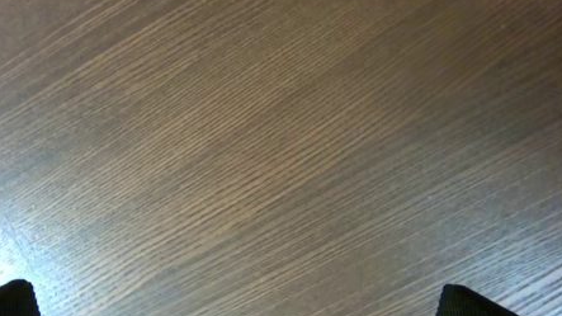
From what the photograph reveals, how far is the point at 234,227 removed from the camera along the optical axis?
0.257 m

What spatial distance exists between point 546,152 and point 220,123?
0.195 metres

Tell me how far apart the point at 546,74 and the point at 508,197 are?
7.6 cm

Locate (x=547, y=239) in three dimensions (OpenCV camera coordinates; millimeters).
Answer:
(158, 48, 262)

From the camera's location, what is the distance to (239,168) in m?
0.255

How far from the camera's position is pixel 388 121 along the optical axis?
25.7 centimetres

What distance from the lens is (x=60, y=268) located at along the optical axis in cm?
25.5

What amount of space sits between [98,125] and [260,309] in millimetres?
156

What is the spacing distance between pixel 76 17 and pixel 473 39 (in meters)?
0.246

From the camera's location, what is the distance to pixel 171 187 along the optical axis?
0.255 m

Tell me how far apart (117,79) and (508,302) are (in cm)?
27.7

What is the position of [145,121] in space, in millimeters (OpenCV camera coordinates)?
(-86, -23, 253)

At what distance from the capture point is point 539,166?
0.260m

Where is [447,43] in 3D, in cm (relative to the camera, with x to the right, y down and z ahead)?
(9.9, -6.8, 25.6)

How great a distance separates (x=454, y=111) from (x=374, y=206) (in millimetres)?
74

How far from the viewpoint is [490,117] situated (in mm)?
258

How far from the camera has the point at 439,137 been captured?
0.846ft

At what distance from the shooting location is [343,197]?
10.15 inches
